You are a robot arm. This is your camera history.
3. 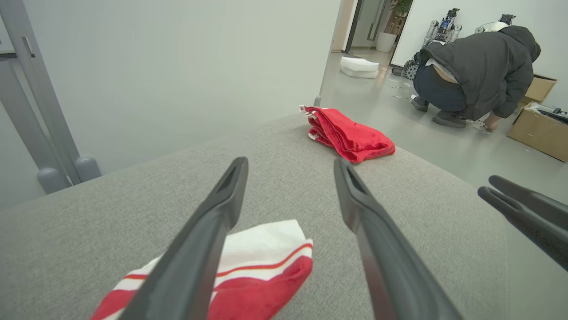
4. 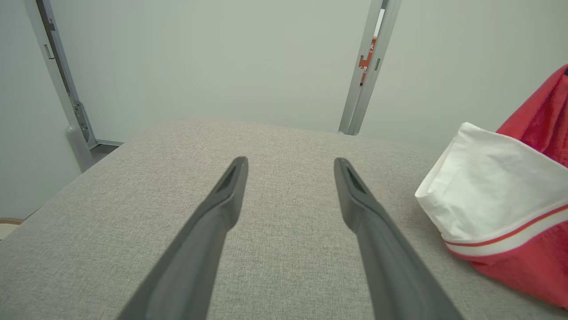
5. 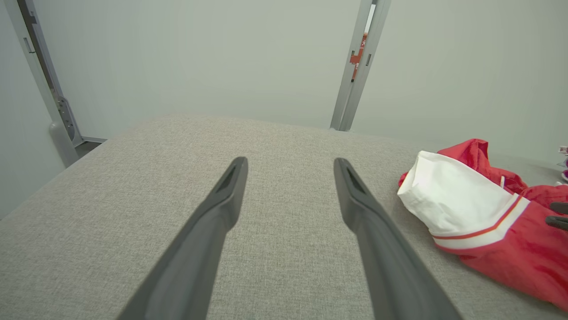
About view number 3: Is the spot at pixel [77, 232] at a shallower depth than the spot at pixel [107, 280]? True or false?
false
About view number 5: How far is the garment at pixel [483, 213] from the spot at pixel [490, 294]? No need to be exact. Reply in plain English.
The distance of the garment at pixel [483, 213] from the spot at pixel [490, 294] is about 3 inches.
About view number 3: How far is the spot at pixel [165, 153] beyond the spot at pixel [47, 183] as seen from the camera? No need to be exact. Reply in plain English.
Subtracting the depth of the spot at pixel [47, 183] from that of the spot at pixel [165, 153] gives 7 inches.
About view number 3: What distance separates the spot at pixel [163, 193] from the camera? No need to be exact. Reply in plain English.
The distance between the camera and the spot at pixel [163, 193] comes out to 11 inches.
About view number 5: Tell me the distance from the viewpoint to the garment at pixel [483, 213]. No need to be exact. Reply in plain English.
Along the camera's viewing axis, the garment at pixel [483, 213] is 9 inches out.
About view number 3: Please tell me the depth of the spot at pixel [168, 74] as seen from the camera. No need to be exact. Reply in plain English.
In camera coordinates, the spot at pixel [168, 74] has a depth of 21 inches.
